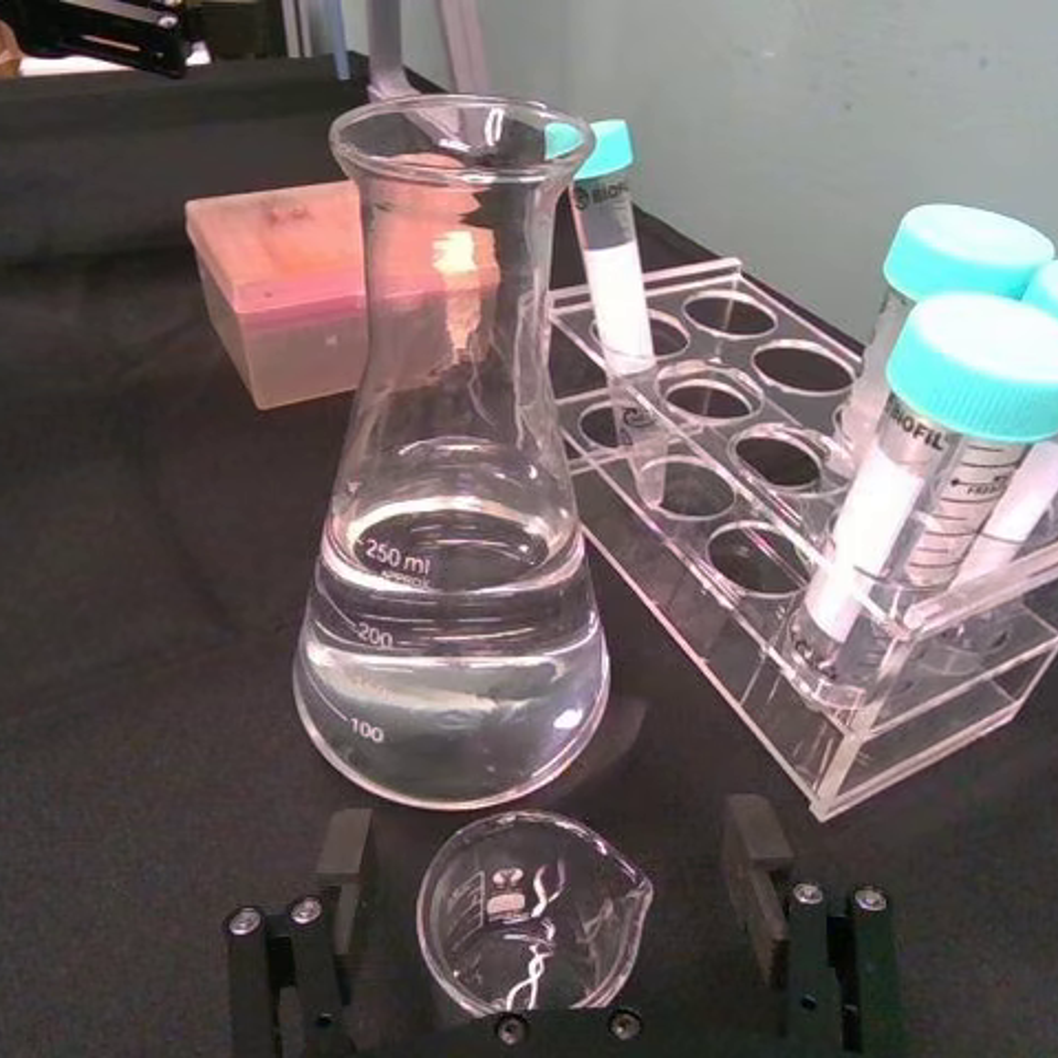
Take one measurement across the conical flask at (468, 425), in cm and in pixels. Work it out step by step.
Physical size ≈ 15.7 cm
Edges: (442, 809), (492, 98)
Apparent size = √((492 - 442)² + (809 - 98)²) = 713 px
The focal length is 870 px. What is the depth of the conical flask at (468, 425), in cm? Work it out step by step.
Distance from the camera = focal length × physical size / apparent size = 870 × 15.7 / 713 = 19.2 cm
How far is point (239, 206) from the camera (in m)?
0.358
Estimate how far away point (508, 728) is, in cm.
20.3
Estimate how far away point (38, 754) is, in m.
0.223
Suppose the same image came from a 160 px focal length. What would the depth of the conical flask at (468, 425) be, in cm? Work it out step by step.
Distance from the camera = focal length × physical size / apparent size = 160 × 15.7 / 713 = 3.5 cm
